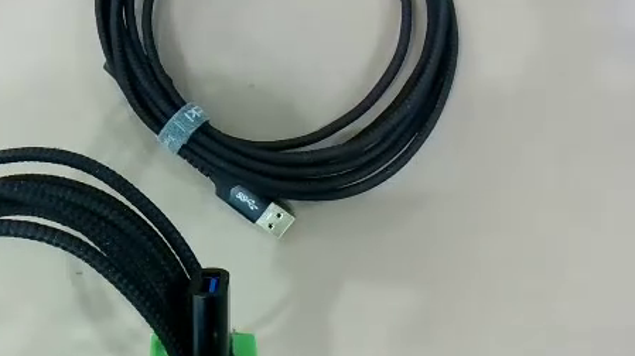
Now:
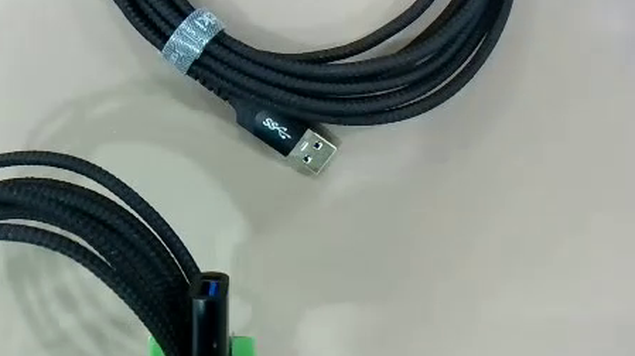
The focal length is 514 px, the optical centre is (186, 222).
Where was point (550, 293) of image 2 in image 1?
[481, 344]
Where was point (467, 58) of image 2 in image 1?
[405, 147]
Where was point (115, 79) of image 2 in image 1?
[121, 153]
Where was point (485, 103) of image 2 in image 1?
[422, 183]
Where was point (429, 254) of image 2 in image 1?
[371, 309]
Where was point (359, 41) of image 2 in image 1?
[317, 132]
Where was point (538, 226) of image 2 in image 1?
[468, 287]
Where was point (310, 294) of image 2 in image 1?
[272, 338]
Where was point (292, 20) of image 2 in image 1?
[264, 113]
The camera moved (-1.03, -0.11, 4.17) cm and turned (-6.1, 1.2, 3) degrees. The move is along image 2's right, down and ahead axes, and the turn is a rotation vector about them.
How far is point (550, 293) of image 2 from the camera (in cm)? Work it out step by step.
In image 1: (481, 344)
Lens distortion: too large to triangulate
Depth by eye ≈ 15.4 cm
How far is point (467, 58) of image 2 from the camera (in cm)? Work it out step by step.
In image 1: (405, 147)
Lens distortion: too large to triangulate
Depth by eye ≈ 13.9 cm
